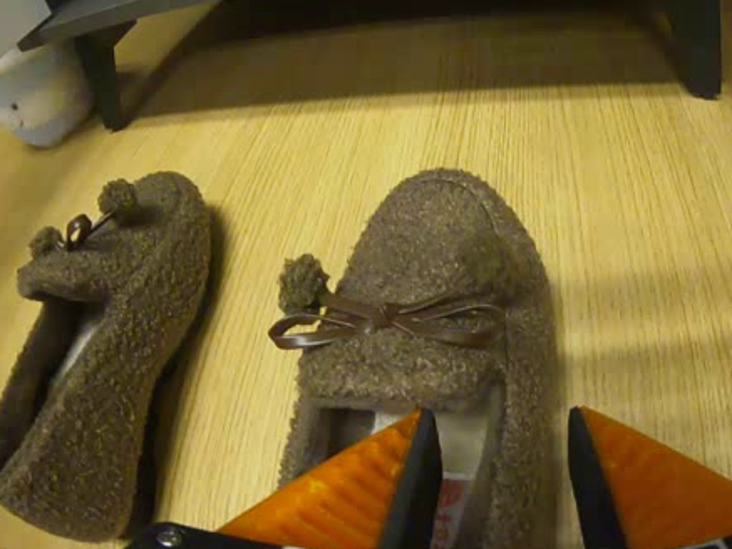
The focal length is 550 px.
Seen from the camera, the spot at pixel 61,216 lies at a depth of 38.0 centimeters.
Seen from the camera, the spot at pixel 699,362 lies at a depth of 20.3 centimeters.
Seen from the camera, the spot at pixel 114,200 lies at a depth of 24.6 centimeters.
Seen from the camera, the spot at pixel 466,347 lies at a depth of 17.0 centimeters.
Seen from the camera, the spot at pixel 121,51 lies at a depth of 53.2 centimeters.
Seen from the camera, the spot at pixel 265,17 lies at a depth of 47.7 centimeters.
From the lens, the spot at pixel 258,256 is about 30.6 centimeters away.
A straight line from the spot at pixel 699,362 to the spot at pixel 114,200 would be 28.9 centimeters long.
